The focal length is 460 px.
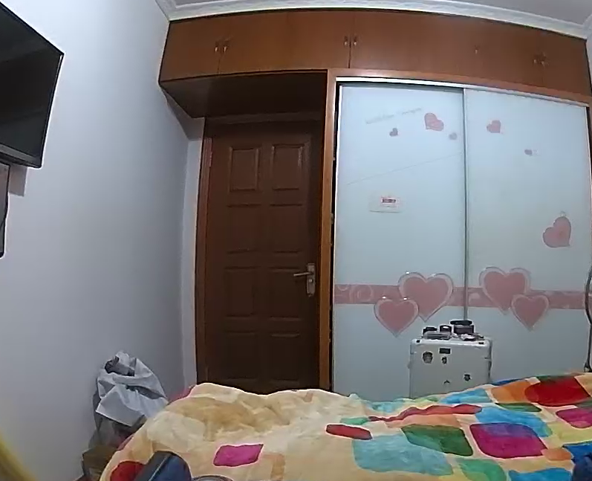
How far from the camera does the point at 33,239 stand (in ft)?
4.85

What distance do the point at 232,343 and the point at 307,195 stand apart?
1082mm

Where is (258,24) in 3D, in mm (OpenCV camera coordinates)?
(-267, -1292, 2514)

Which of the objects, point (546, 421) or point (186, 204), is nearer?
point (546, 421)

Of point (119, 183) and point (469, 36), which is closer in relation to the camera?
point (119, 183)

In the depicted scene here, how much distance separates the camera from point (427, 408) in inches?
41.80

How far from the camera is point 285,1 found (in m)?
2.48

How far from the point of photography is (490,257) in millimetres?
2232

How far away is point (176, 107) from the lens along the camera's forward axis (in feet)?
9.48

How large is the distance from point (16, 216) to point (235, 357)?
1.89 m

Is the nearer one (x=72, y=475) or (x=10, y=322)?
(x=10, y=322)

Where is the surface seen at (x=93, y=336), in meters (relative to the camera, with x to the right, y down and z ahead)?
(-0.915, 0.379, 1.862)

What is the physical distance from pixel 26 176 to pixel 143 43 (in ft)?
3.96

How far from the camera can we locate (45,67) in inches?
53.65

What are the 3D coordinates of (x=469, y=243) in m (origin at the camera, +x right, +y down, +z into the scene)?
(0.891, -0.001, 2.259)

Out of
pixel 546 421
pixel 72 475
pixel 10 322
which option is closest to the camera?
pixel 546 421

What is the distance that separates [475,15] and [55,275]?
8.328ft

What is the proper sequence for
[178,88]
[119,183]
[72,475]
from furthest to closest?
[178,88], [119,183], [72,475]

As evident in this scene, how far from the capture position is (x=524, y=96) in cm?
229.8

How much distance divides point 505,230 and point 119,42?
221.6cm

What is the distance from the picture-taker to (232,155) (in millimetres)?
3121

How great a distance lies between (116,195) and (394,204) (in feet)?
4.65

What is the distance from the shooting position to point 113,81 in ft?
6.66
